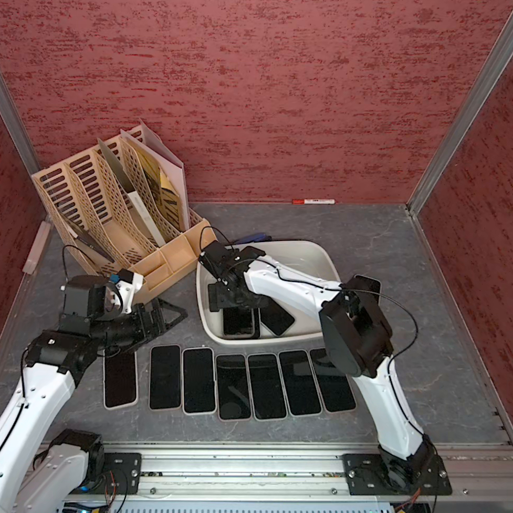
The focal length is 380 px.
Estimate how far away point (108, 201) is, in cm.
111.3
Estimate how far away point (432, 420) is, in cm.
83.0
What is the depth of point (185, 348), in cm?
91.9
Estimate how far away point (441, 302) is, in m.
1.02
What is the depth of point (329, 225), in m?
1.19
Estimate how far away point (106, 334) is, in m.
0.64
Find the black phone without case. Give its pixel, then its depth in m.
(273, 318), 0.971 m
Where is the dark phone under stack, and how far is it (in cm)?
(244, 321), 94.1 cm
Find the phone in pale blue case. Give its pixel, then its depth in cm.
(266, 388), 85.5 cm
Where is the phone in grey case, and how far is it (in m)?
(296, 386), 0.845 m
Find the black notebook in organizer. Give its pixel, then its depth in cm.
(85, 235), 112.4 cm
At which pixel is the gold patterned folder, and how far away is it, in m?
(168, 166), 0.902 m
